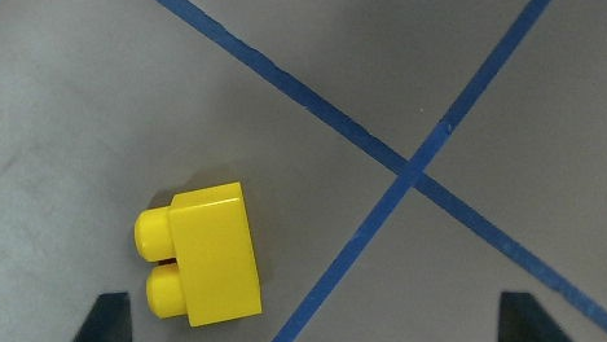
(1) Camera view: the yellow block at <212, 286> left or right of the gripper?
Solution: left
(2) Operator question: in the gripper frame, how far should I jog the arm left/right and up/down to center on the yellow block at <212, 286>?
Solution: left 0.04 m, then down 0.06 m
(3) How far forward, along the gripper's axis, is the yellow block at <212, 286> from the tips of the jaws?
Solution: roughly 0.14 m
